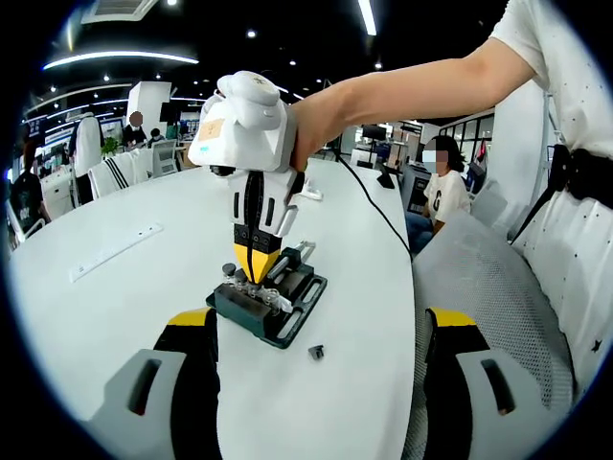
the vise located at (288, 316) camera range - 25.5 cm
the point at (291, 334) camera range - 22.6 cm
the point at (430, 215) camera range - 114.5 cm
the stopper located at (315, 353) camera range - 19.9 cm
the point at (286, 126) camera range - 14.7 cm
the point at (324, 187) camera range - 92.1 cm
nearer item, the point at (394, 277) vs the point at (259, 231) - the point at (259, 231)
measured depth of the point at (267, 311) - 21.0 cm
